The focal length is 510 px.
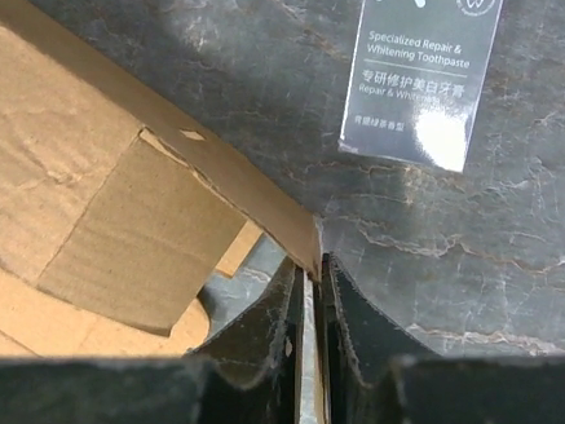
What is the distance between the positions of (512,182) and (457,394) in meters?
0.187

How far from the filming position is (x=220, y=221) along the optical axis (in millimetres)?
138

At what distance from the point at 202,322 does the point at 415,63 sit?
145 millimetres

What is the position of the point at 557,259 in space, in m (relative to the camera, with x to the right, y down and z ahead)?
(0.115, 0.020, 0.203)

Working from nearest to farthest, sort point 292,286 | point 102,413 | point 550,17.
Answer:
point 102,413
point 292,286
point 550,17

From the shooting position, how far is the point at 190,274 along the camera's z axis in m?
0.141

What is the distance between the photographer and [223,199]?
0.129 meters

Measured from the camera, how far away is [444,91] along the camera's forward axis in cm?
15.7

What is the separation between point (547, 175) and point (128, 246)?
0.161 m

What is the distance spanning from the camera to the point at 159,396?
34mm

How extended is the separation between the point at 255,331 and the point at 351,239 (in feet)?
0.421

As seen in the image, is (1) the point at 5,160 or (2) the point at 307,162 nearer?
(1) the point at 5,160

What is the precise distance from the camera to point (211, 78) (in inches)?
8.15

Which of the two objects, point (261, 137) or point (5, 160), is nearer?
point (5, 160)

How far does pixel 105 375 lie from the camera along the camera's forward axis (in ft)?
0.114

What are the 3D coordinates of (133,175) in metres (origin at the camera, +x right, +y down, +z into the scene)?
(-0.036, -0.009, 0.126)

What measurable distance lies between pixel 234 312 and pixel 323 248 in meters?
0.051

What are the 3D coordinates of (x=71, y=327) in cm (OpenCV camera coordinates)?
(-9.9, 5.4, 24.4)

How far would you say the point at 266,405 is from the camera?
0.203 feet

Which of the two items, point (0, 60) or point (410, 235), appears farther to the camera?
point (410, 235)

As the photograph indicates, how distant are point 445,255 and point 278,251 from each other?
7.1 centimetres

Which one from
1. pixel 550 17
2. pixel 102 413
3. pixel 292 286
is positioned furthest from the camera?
pixel 550 17

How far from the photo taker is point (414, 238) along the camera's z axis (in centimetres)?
21.0
